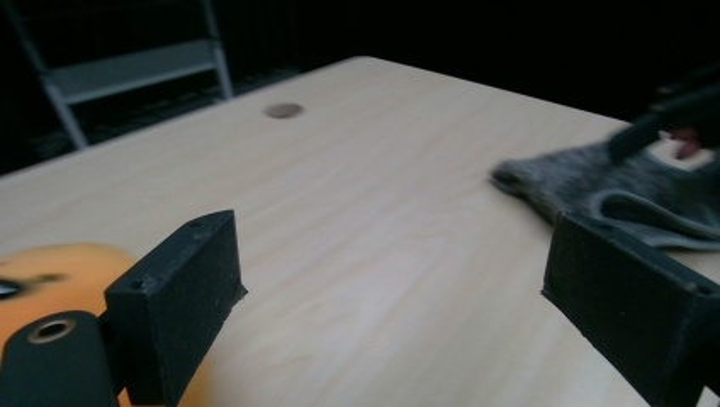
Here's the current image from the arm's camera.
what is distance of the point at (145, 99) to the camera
~2.099m.
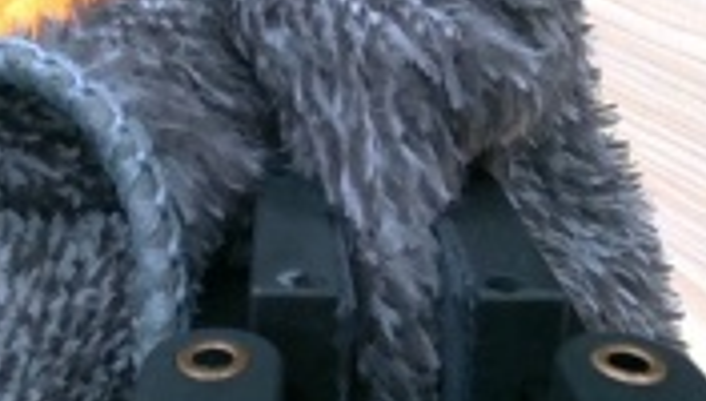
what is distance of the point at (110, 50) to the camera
~0.092m.
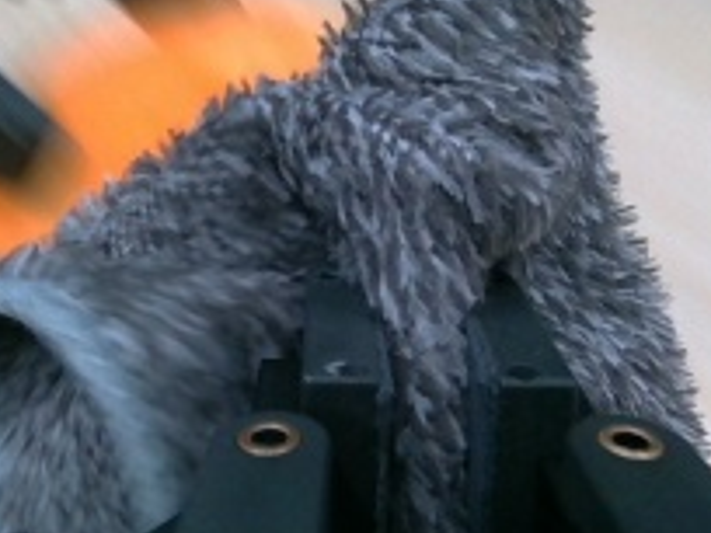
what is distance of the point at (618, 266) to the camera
~0.108m.
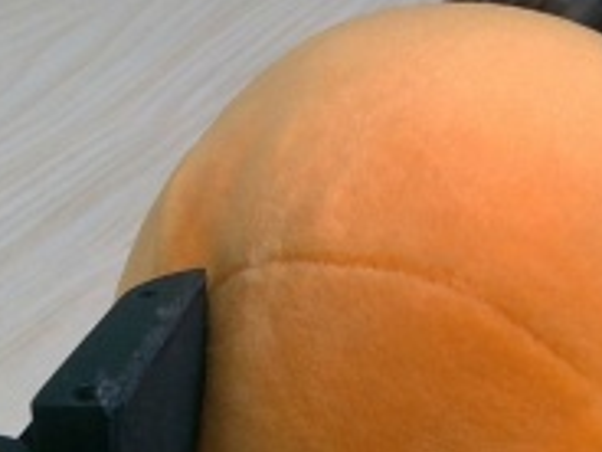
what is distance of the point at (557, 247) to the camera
~0.077m.
